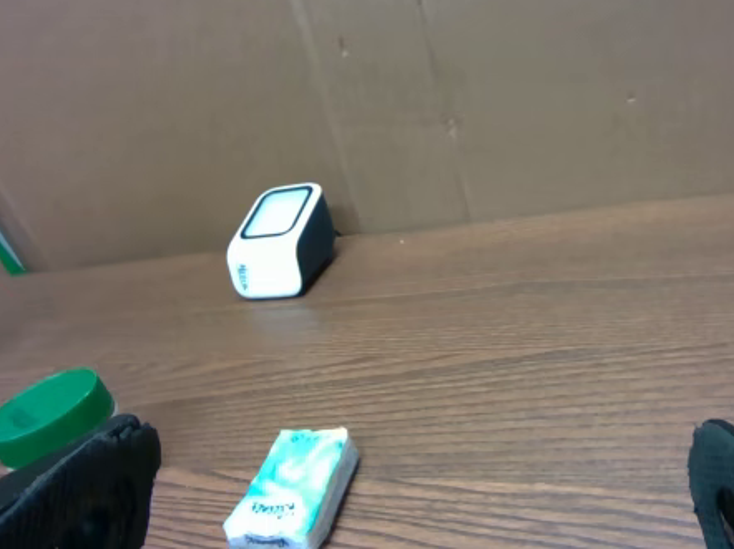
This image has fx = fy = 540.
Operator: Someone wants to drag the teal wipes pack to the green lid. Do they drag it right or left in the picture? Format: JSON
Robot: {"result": "left"}
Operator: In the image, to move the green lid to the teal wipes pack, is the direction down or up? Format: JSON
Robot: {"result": "down"}
